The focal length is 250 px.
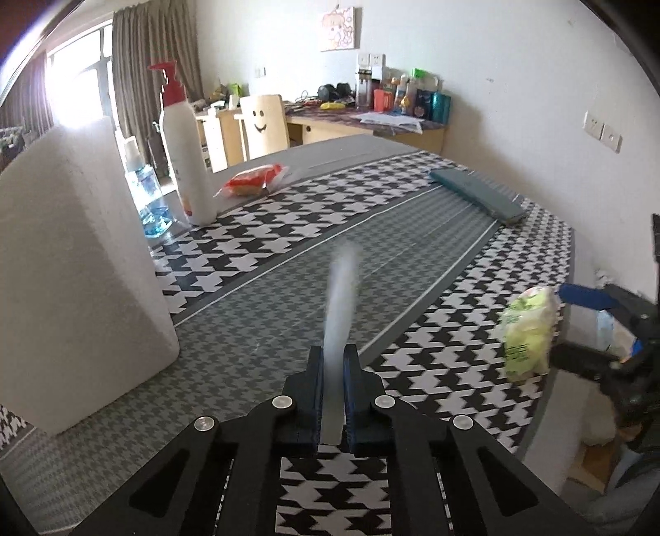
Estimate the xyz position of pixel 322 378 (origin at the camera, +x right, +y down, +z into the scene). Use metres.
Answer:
(-0.004, 0.035, 0.094)

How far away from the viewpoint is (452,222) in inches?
10.60

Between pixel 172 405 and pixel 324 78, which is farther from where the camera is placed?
pixel 324 78

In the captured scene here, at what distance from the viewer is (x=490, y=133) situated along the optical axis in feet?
2.553

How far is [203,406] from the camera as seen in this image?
0.420ft

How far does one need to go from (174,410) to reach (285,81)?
6.730 feet

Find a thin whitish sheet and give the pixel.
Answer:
(340, 297)

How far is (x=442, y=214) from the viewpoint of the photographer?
280 millimetres

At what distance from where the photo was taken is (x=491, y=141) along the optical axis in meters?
0.798

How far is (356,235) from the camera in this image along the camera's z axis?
243 millimetres

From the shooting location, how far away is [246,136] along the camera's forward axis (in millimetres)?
1153

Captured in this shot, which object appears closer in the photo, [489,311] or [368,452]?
[368,452]

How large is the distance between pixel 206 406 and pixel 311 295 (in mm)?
109

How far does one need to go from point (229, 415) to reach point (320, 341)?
0.075 metres

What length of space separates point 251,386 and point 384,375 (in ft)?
0.265

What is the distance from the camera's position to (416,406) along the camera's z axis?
0.131m

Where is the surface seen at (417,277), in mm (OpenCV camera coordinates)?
(71, -8, 204)

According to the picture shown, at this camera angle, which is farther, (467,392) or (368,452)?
(467,392)
